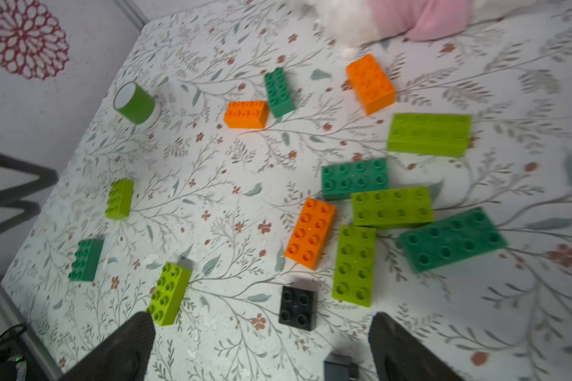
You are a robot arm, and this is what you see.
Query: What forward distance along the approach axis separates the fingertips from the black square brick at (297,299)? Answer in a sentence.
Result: The gripper's remaining advance to be level with the black square brick at (297,299) is 9.0 cm.
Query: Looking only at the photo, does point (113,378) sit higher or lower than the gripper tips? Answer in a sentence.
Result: In the photo, point (113,378) appears lower than the gripper tips.
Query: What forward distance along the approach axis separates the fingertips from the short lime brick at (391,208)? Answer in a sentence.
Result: The gripper's remaining advance to be level with the short lime brick at (391,208) is 12.0 cm.
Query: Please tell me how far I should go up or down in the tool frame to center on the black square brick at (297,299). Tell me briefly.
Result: Shift 8.9 cm down.
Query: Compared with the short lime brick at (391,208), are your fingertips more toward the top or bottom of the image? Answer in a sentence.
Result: The fingertips are closer to the bottom edge than the short lime brick at (391,208).
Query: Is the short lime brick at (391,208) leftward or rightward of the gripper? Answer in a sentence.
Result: Aligning the TCP with the short lime brick at (391,208) requires a shift to the right.
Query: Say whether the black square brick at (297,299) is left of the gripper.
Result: No
